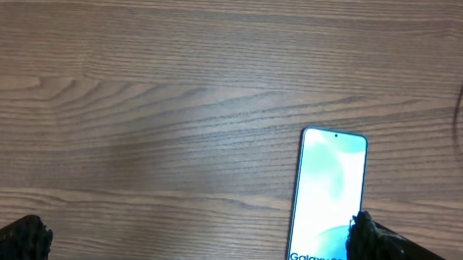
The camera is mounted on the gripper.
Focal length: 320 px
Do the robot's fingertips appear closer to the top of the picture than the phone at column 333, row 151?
Nope
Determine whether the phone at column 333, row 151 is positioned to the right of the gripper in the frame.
Yep
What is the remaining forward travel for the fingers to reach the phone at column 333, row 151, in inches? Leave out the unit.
9.4
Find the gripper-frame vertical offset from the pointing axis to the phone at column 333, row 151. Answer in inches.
down: 4.6
